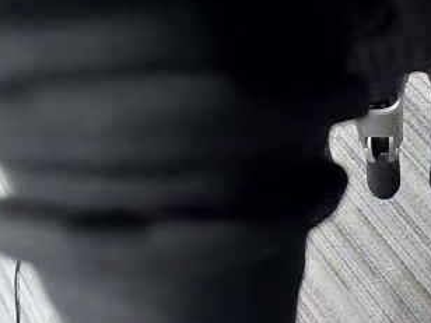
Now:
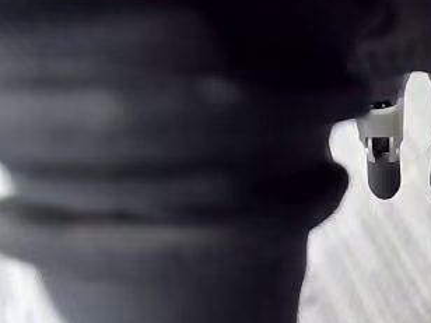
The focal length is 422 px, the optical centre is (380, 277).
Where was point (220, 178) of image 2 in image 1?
on the gripper
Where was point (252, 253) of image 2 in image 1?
on the gripper
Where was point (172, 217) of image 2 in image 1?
on the gripper
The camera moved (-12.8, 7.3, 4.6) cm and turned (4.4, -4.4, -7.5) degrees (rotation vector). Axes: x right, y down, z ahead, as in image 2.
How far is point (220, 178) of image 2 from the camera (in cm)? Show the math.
In image 1: it moves with the camera, so can't triangulate
Estimated depth ~ 5.7 cm
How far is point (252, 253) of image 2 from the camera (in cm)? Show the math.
In image 1: it moves with the camera, so can't triangulate
Estimated depth ~ 6.4 cm
